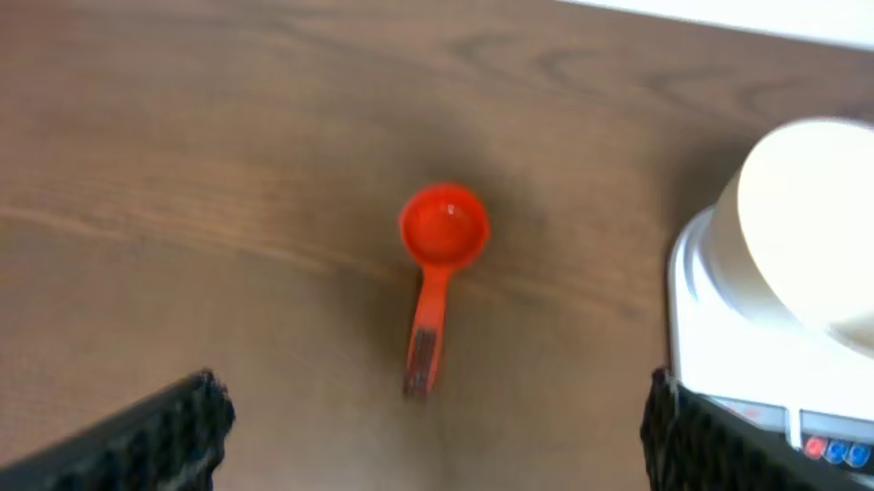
jaw tips to the scoop at x=444, y=218 forward along the gripper's axis - 9.8 inches
jaw tips to the scale at x=774, y=370 forward along the gripper's axis - 6.6 inches
the scale at x=774, y=370 offset from gripper (L/R) - 9.2 inches right
